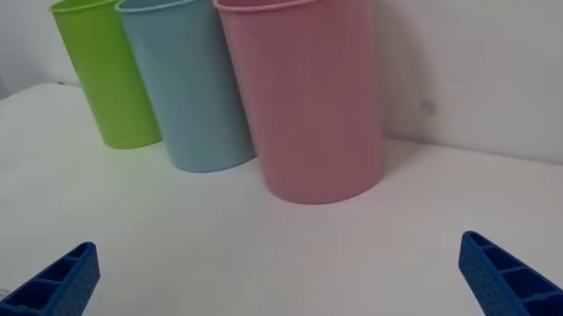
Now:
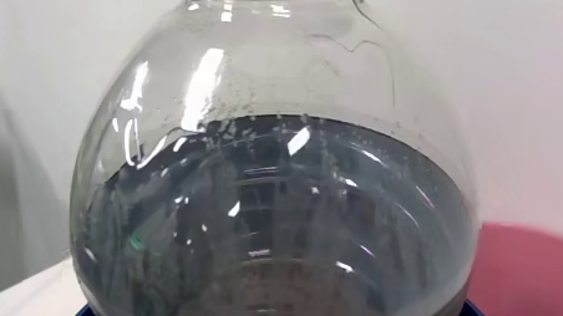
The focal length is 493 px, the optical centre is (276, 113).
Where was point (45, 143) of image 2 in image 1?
out of view
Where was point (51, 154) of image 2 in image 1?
out of view
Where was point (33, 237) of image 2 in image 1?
out of view
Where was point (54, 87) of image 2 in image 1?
out of view
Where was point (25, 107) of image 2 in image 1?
out of view
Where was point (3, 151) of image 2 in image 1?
out of view
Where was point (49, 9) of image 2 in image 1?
out of view
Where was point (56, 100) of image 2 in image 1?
out of view
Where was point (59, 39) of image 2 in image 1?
out of view
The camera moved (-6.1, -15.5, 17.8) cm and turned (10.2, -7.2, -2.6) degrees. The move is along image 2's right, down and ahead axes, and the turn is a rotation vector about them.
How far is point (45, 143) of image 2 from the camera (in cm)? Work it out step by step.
Match in image 1: out of view, so can't triangulate
Estimated depth ≈ 117.0 cm
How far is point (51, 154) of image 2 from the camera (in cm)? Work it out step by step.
Match in image 1: out of view, so can't triangulate
Estimated depth ≈ 116.0 cm
